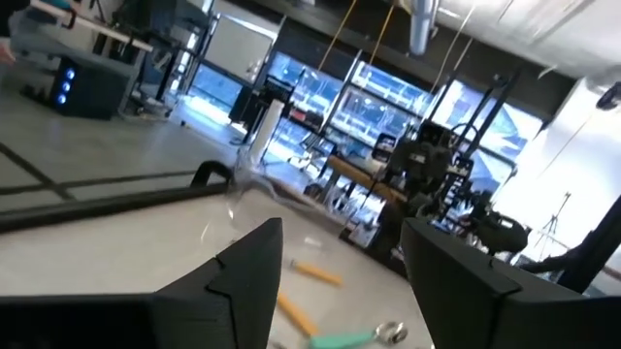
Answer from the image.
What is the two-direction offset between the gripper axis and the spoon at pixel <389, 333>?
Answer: To line the gripper up with the spoon at pixel <389, 333> in its own frame, it should move 10.2 cm right and 32.3 cm down.
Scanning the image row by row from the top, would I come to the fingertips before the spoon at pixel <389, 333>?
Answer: Yes.
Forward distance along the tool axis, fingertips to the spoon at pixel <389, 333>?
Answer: Roughly 26.2 cm.
